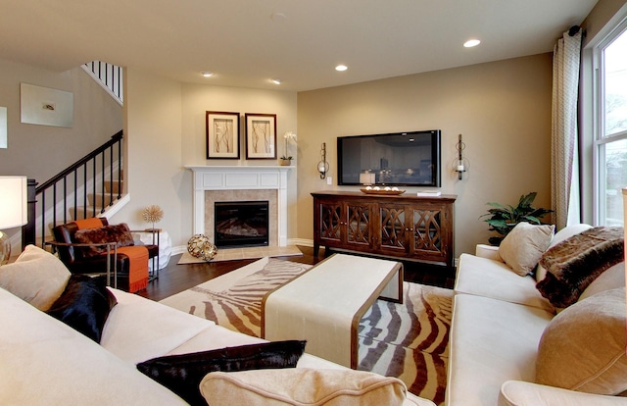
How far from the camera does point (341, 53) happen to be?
358 centimetres

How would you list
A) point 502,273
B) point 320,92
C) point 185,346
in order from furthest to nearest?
point 320,92 > point 502,273 > point 185,346

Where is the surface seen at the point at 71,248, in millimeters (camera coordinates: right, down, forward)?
(-2385, 448, 2971)

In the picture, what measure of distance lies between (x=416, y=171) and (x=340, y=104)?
165 centimetres

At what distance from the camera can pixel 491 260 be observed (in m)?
2.74

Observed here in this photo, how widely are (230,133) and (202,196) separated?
1.11 metres

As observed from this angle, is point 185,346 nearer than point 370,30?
Yes

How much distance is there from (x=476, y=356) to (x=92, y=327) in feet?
5.45

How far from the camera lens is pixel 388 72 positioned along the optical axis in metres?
4.23

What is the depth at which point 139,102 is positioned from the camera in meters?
4.24

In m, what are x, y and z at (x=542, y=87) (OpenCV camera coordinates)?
(2.73, -1.38, 3.61)

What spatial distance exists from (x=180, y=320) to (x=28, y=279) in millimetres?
709

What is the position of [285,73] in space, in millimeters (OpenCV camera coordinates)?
(-394, -1830, 4258)

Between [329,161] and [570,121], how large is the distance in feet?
10.0

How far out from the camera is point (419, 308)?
2727 mm

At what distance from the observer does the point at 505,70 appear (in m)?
3.79

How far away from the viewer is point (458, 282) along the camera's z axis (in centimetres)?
221

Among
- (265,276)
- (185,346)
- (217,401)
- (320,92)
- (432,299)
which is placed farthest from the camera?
(320,92)

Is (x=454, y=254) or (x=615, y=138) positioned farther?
(x=454, y=254)

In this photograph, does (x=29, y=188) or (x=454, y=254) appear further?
(x=454, y=254)

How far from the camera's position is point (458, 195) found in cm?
411

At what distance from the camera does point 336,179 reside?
498cm

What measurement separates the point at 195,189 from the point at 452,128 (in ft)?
12.8
